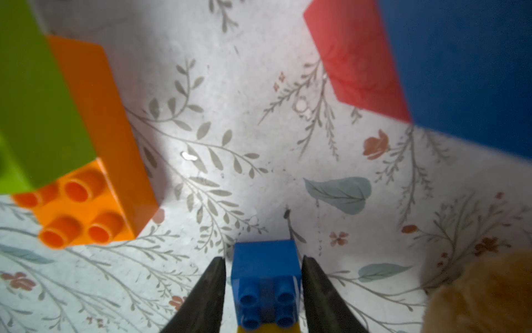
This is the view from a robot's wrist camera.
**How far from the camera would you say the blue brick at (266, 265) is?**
Roughly 8.3 centimeters.

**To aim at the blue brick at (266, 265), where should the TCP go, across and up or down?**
Right 0.1 centimeters, then up 1.2 centimeters.

